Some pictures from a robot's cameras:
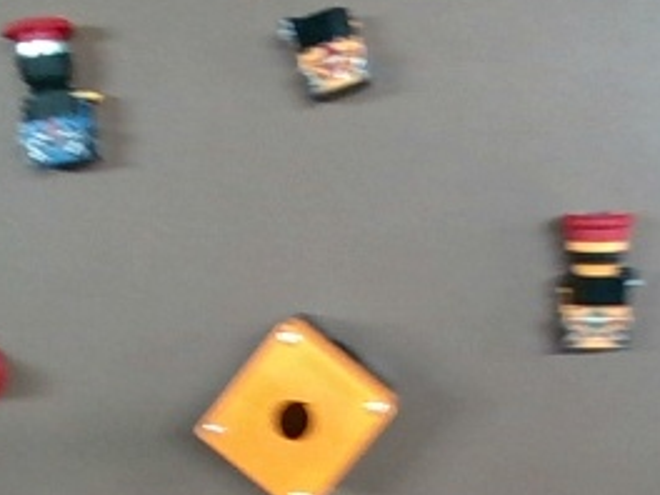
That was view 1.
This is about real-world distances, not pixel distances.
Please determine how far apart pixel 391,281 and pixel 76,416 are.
Approximately 20.5 cm
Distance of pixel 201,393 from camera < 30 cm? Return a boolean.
False
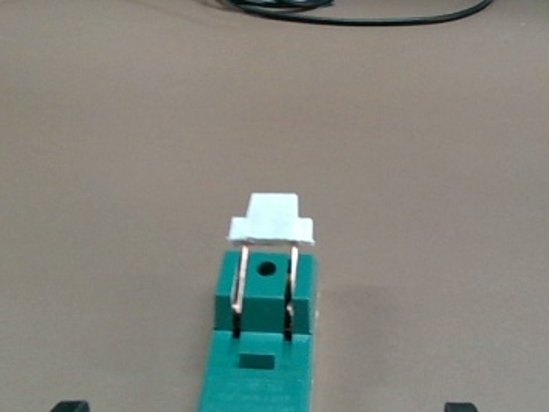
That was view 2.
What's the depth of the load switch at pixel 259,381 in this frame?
Approximately 23.9 cm
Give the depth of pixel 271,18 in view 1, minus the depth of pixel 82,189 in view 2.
17.4 cm
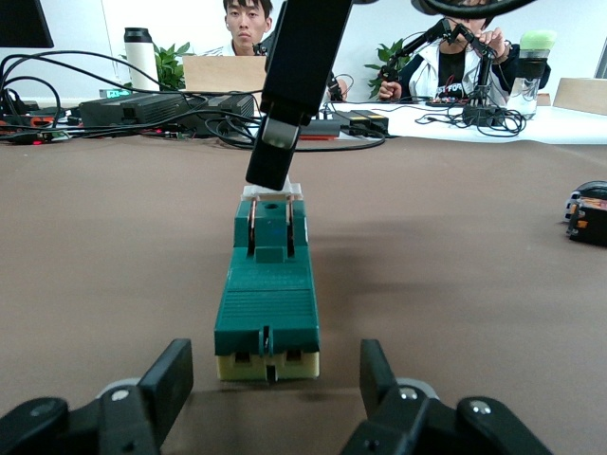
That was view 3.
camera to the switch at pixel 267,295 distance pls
Approximately 17.0 cm
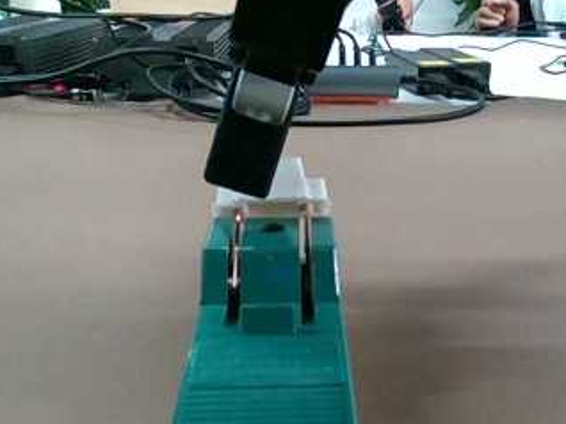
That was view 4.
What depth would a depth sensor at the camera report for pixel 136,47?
Approximately 68.4 cm
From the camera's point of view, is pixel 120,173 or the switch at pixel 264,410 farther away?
Pixel 120,173
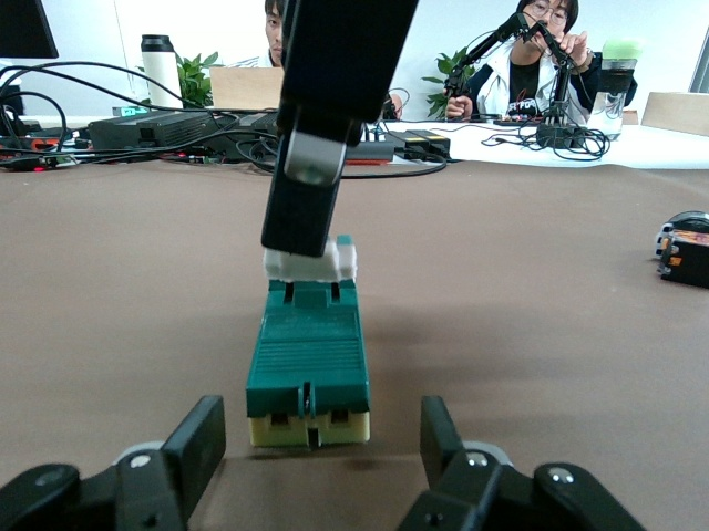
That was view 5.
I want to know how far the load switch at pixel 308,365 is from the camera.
Approximately 15.8 cm
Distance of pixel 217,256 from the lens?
Approximately 32.7 cm
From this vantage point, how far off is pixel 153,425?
Approximately 16.9 cm
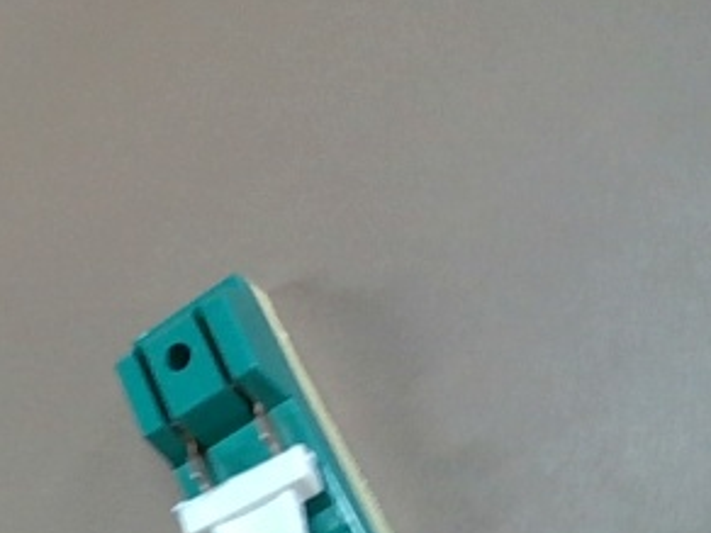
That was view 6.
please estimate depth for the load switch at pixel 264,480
Approximately 24.5 cm
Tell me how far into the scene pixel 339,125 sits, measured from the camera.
Approximately 33.9 cm
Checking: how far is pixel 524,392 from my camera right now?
Approximately 28.2 cm
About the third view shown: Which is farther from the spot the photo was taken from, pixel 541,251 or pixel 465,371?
Pixel 541,251
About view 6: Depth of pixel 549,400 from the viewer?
Approximately 27.8 cm
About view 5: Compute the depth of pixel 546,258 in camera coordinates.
Approximately 32.7 cm
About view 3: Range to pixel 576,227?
Approximately 28.5 cm
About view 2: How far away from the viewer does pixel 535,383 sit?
Approximately 26.5 cm
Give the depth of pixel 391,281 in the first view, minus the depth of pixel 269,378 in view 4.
38.2 cm
